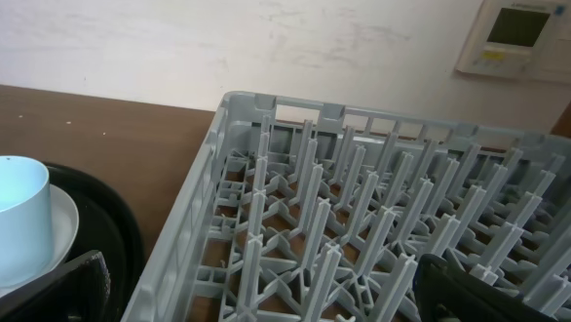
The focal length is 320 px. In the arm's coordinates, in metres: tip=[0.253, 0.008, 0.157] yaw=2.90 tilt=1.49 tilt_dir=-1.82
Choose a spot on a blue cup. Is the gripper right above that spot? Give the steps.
Blue cup: at (0, 235)
Where the gripper would land: below the image
Error right in the image ≈ -0.163 m
Error up in the image ≈ 0.090 m
Image right, in the arm's axes = (cos(yaw), sin(yaw)) = (cos(2.90), sin(2.90)) = (-0.971, 0.239)
Image up, in the arm's axes = (-sin(yaw), cos(yaw)) = (-0.239, -0.971)
Move = error right × image right + error up × image up = -0.163 × (-0.971, 0.239) + 0.090 × (-0.239, -0.971) = (0.137, -0.126) m
Goal = tip + move = (0.253, 0.008) + (0.137, -0.126) = (0.390, -0.118) m
Length of the move = √(0.137² + (-0.126)²) = 0.186 m
Lined up (within 0.02 m)? 0.186 ≥ 0.02, so no
